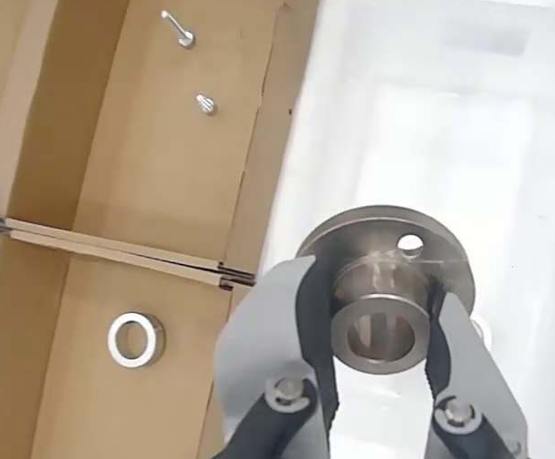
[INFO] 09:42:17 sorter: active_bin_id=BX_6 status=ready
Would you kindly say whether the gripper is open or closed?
Closed around a metal part
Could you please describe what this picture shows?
A gripper with grey and black fingers holds a flanged metal part over a white surface, beside cardboard compartments containing two bolts or screws and a metal ring.
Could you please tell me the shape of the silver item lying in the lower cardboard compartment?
A round ring
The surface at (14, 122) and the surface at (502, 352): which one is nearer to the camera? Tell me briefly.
the surface at (502, 352)
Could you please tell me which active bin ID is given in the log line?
The active bin ID in the log line is BX_6.
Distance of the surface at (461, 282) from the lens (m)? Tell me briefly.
Estimated at 0.121 m.
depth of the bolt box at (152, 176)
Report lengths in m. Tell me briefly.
Estimated at 0.461 m.
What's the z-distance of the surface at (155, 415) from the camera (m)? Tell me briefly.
Roughly 0.409 m from the viewpoint.
